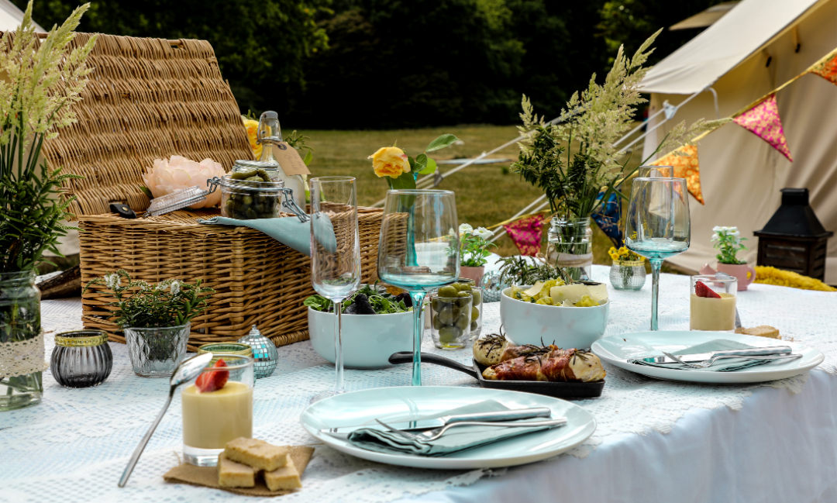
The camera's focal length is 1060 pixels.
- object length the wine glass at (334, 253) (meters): 0.227
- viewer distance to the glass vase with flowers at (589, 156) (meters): 1.523
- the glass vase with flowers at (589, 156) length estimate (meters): 0.360
